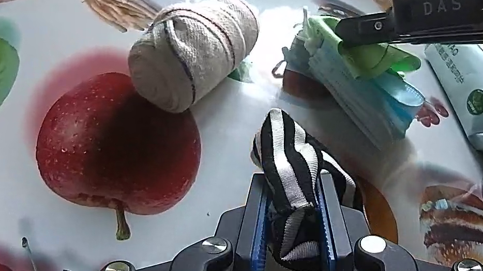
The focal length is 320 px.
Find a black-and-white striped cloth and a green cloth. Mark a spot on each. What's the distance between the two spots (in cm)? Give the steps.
Black-and-white striped cloth: at (291, 158), depth ≈ 11.7 cm
Green cloth: at (369, 61), depth ≈ 18.9 cm
Offset in the image plane ≈ 6.7 cm
Depth offset = 18.9 - 11.7 = 7.2 cm
Total distance = sqrt(offset in the image plane^2 + depth offset^2) = sqrt(6.7^2 + 7.2^2) = 9.8 cm
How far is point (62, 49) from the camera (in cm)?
15.2
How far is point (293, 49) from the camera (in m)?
0.228
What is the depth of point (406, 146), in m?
0.218
